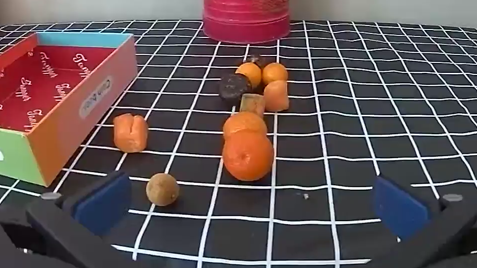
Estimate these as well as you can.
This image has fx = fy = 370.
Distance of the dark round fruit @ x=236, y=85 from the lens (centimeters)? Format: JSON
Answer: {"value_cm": 40.0}
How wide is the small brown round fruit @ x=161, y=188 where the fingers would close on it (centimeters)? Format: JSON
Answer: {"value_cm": 2.4}
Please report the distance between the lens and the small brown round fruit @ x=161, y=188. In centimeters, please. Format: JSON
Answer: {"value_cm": 25.7}
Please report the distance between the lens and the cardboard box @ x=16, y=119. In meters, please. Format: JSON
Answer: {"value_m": 0.363}
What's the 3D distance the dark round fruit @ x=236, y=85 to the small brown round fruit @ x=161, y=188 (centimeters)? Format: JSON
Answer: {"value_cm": 16.9}
